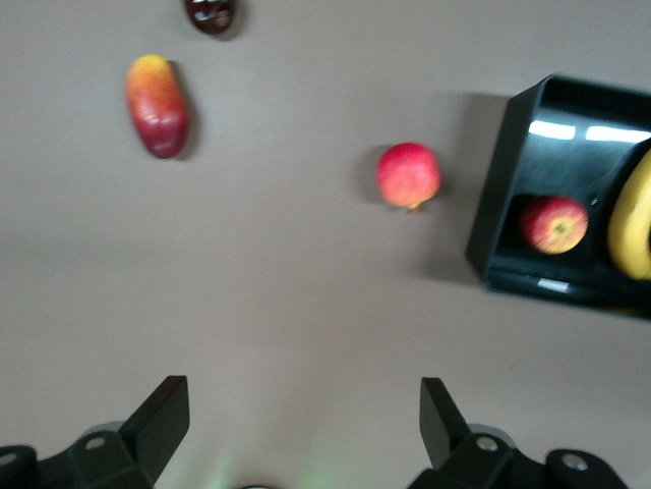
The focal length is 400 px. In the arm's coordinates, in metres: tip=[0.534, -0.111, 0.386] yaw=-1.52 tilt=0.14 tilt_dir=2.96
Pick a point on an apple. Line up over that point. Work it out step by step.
Apple: at (552, 221)
Spot straight below the gripper: (330, 230)
Error right in the picture ≈ 0.269 m
Error up in the picture ≈ 0.020 m
Picture right, in the arm's axes = (cos(yaw), sin(yaw)) = (cos(-1.52), sin(-1.52)) = (0.051, -0.999)
Picture up, in the arm's axes = (-sin(yaw), cos(yaw)) = (0.999, 0.051)
Move = error right * picture right + error up * picture up = 0.269 * (0.051, -0.999) + 0.020 * (0.999, 0.051) = (0.034, -0.268) m
Target = tip + move = (0.534, -0.111) + (0.034, -0.268) = (0.568, -0.379) m
Length of the move = sqrt(0.034^2 + (-0.268)^2) = 0.270 m
Lined up before the move (within 0.02 m)? 0.270 >= 0.02, so no
